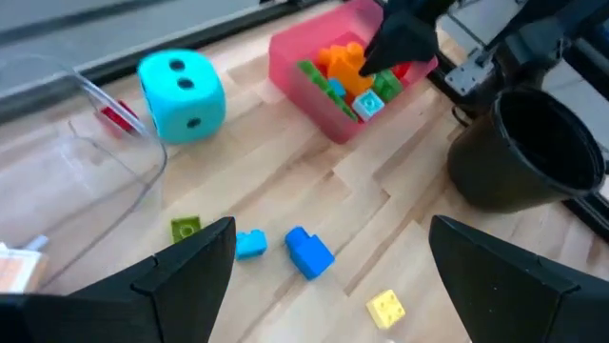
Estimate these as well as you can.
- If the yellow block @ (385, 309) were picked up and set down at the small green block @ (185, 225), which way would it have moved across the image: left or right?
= left
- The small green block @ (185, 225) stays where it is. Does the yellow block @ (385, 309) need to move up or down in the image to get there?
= up
